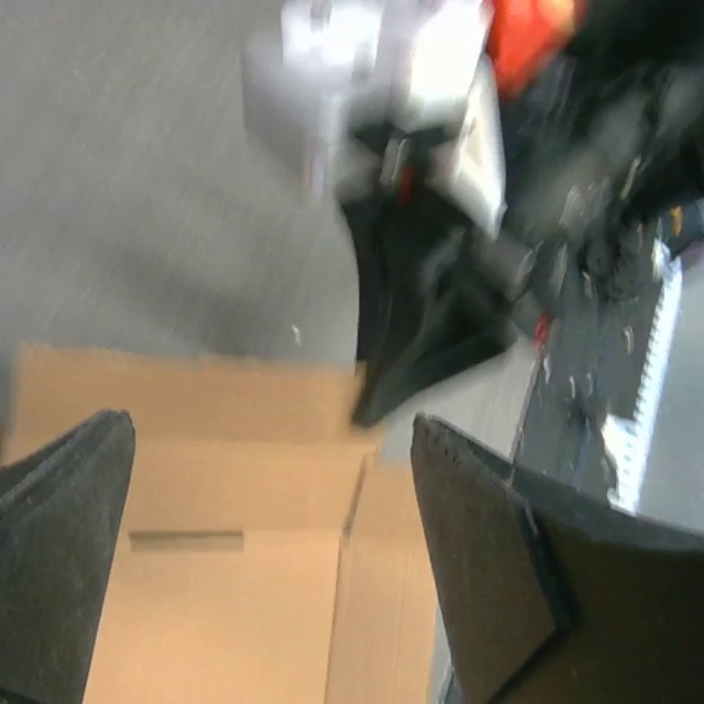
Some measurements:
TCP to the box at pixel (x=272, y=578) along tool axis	2.7 cm
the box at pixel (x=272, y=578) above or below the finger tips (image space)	below
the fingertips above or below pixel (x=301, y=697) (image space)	above
